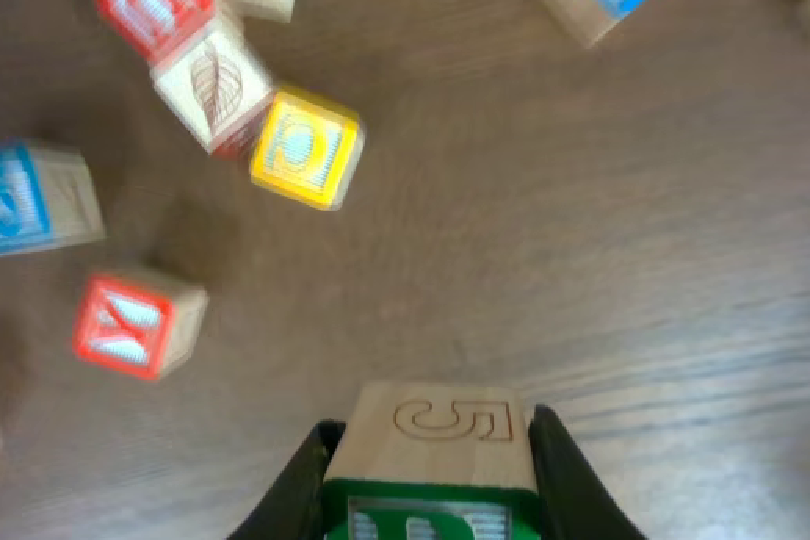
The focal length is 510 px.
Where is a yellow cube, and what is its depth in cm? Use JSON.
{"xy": [309, 144], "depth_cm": 17.6}
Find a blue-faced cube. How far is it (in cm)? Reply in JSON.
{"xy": [21, 191], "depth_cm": 17.4}
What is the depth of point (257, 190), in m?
0.21
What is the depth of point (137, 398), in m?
0.21
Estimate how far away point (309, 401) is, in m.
0.22
